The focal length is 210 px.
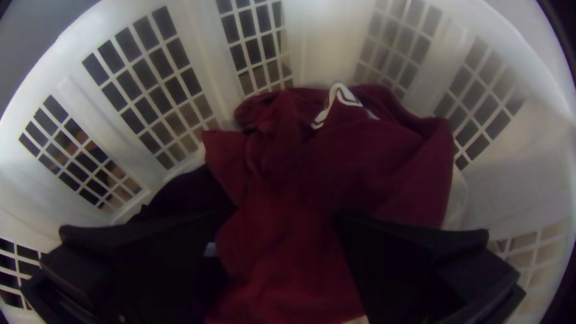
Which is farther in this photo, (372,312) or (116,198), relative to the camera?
(116,198)

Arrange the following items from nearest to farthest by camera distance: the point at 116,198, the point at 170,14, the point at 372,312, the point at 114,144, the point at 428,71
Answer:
the point at 372,312, the point at 170,14, the point at 428,71, the point at 114,144, the point at 116,198

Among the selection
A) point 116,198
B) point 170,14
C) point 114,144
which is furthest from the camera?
point 116,198

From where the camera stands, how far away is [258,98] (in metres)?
0.26

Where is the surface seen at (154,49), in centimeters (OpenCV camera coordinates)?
(-11.9, -11.6, 15.7)

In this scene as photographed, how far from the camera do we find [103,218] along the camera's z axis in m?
0.22

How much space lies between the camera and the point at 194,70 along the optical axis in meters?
0.20

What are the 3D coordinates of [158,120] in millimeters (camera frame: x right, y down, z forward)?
(-138, -55, 218)

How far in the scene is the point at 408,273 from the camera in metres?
0.05

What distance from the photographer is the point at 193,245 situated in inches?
3.34

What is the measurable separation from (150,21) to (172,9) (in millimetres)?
24

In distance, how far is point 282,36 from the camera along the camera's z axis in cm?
22.8

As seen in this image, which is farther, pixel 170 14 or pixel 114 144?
pixel 114 144

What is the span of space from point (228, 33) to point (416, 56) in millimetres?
214

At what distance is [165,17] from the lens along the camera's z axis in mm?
140

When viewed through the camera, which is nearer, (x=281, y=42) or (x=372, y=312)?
(x=372, y=312)

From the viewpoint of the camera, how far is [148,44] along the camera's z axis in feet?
0.49

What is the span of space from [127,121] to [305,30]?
0.25m

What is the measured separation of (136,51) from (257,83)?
0.541 ft

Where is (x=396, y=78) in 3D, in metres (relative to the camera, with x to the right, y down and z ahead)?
(0.154, -0.109, 0.210)

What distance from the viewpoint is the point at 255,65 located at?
0.24 m

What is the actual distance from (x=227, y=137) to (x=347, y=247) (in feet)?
0.58

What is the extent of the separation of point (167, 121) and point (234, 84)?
0.10 metres
